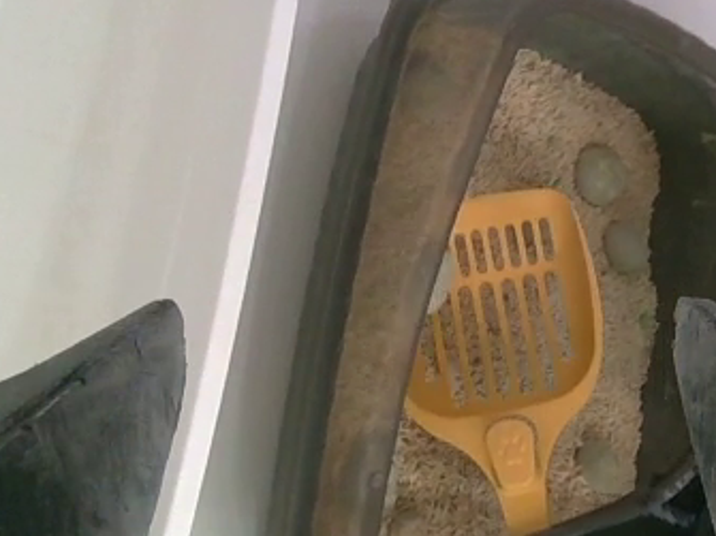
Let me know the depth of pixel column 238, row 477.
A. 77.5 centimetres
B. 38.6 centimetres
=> B.
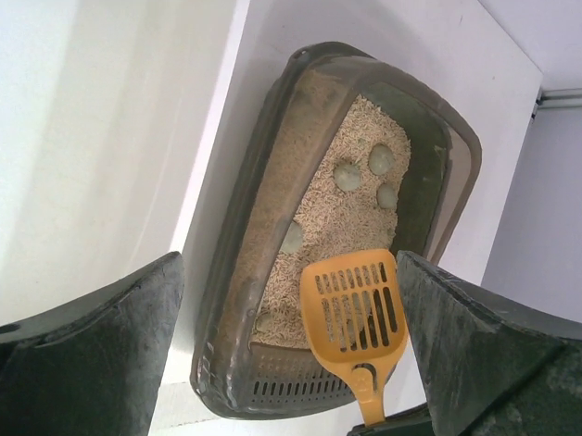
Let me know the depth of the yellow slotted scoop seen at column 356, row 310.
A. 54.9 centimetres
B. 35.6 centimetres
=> B.
